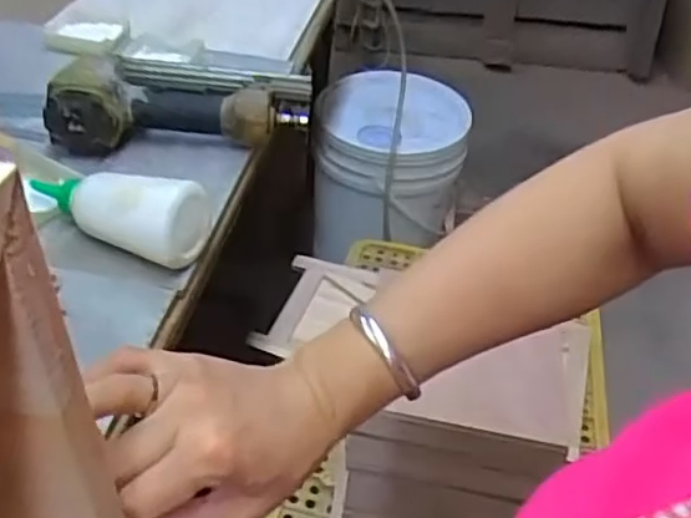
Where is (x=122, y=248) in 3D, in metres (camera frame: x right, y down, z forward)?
(-0.168, -0.008, 0.563)

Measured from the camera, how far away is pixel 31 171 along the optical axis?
0.633m

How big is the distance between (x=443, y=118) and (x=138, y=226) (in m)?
0.954

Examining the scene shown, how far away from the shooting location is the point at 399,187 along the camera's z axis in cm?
134.7

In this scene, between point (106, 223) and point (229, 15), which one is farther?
point (229, 15)

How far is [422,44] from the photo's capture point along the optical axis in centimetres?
247.5

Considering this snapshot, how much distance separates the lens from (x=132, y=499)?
348 mm

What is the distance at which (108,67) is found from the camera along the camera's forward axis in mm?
672

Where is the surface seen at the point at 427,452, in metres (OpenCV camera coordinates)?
(0.070, 0.164, 0.630)

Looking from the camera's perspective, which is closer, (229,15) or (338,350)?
(338,350)

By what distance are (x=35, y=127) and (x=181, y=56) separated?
193 mm

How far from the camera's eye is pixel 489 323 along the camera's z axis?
39.4 cm

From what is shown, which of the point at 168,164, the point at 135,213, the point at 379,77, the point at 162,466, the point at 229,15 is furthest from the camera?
the point at 379,77

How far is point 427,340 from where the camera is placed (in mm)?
397

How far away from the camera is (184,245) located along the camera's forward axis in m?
0.554

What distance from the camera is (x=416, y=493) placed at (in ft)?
2.202

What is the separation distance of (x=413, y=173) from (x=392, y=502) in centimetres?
75.8

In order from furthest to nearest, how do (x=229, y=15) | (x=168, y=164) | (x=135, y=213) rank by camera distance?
(x=229, y=15)
(x=168, y=164)
(x=135, y=213)

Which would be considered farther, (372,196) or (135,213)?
(372,196)

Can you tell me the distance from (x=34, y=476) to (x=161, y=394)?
0.087 m

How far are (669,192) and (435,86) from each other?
1.154 meters

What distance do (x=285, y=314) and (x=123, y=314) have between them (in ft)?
1.739

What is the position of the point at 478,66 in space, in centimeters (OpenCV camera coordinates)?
(44.3, -63.9, 247.9)
